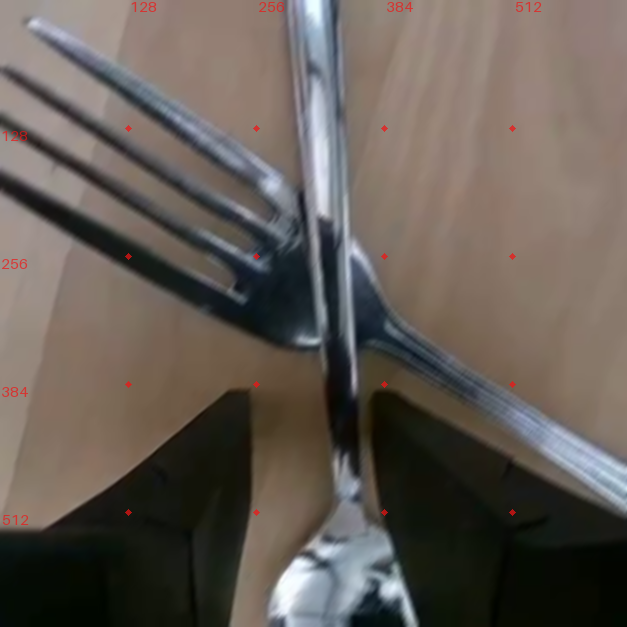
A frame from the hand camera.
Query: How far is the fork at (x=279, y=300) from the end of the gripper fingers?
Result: 2.7 centimeters
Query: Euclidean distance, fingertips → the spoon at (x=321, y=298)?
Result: 2.6 centimeters
